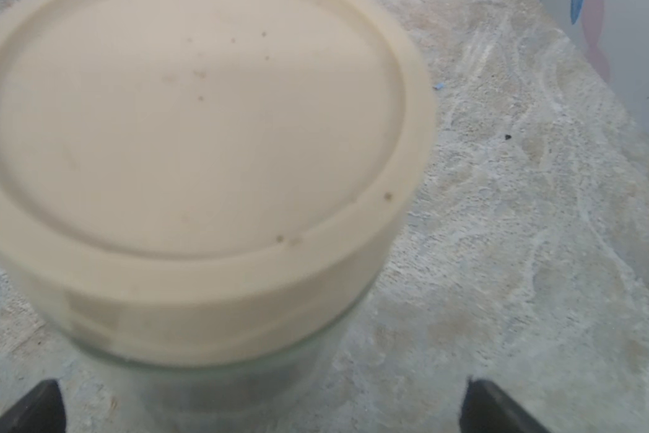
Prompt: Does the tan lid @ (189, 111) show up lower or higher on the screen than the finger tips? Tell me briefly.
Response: In the camera image, the tan lid @ (189, 111) appears higher than the finger tips.

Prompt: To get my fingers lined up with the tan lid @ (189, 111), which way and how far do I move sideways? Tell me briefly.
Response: 15 millimetres left, approximately.

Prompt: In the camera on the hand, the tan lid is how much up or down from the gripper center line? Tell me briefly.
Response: Go 65 millimetres up.

